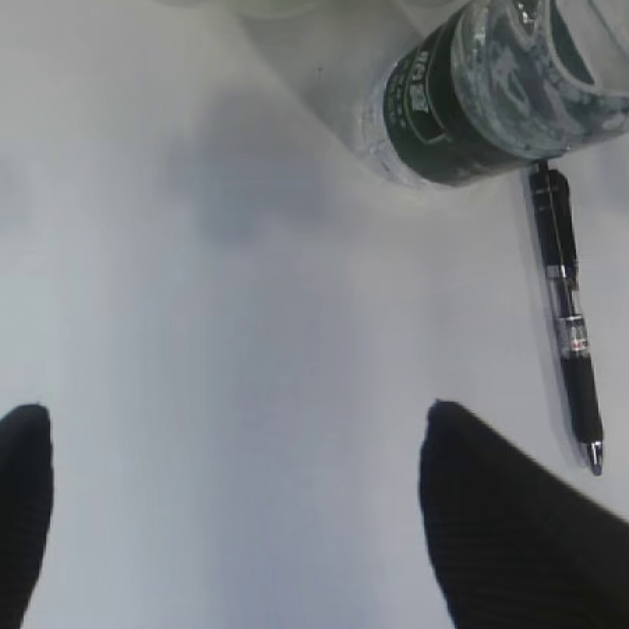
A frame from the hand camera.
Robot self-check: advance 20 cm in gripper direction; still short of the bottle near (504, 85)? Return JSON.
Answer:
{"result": false}
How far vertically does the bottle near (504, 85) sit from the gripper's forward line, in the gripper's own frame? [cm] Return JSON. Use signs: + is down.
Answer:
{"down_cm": -5.2}
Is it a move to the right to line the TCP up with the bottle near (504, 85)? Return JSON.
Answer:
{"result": true}
